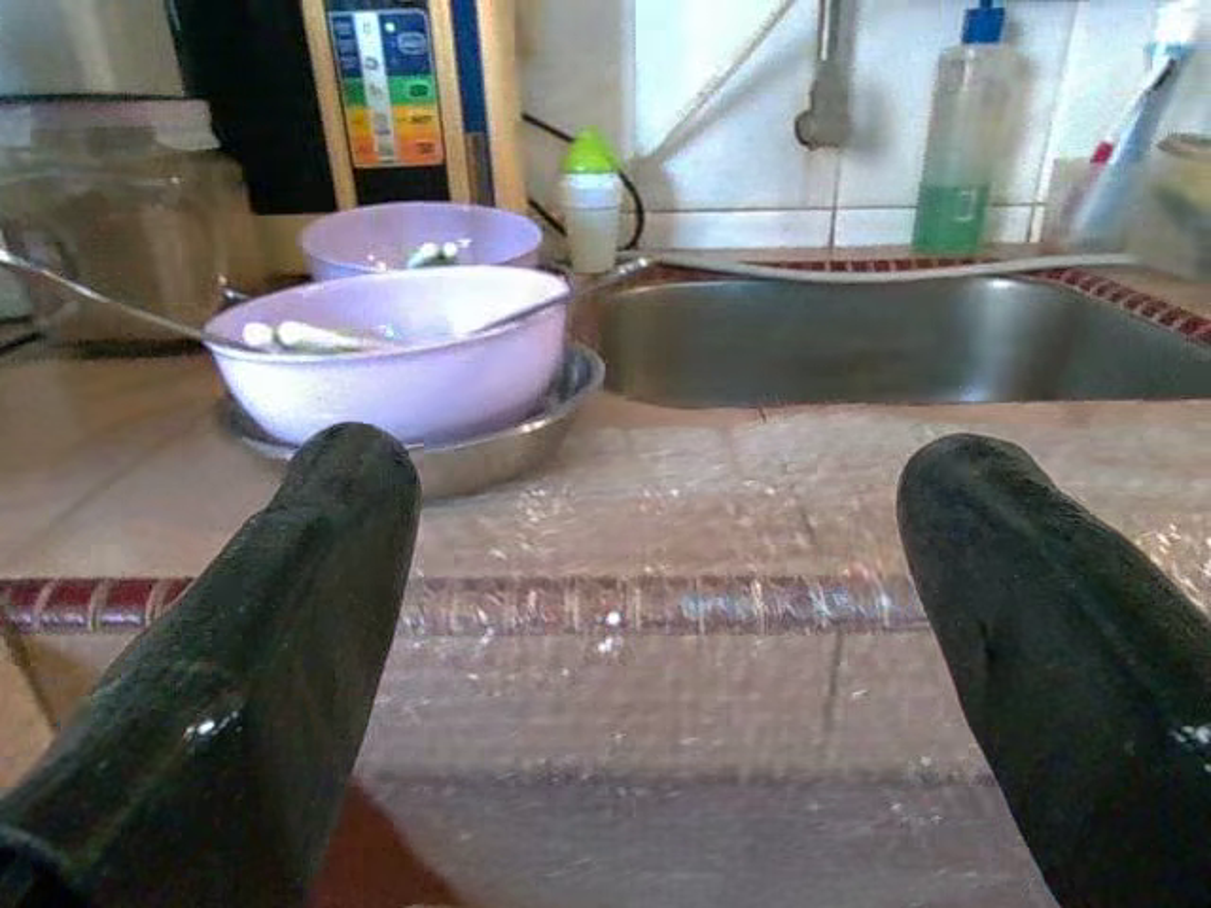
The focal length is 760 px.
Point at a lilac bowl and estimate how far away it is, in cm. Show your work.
Location: (360, 241)
Endpoints: (299, 245), (539, 229)
Size in pixels = √((539 − 299)² + (245 − 229)²) = 241 px
Real size ≈ 14.5 cm
Depth = focal length × real size / size in pixels = 760 × 14.5 / 241 = 45.7 cm
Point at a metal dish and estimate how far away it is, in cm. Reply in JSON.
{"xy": [460, 468], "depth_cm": 29.0}
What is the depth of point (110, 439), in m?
0.37
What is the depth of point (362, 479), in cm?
8.8
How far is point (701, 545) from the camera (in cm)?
27.0
